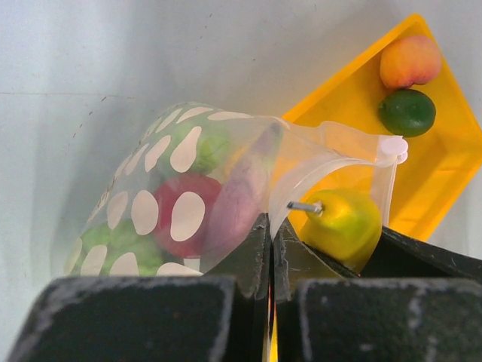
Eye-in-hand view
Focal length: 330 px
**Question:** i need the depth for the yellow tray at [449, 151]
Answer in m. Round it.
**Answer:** 0.54 m.

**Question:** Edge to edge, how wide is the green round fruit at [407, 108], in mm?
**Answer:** About 77 mm across.

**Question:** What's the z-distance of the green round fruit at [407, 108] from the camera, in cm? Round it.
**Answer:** 44 cm.

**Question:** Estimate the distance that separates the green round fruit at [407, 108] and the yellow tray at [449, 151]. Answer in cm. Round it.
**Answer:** Estimated: 16 cm.

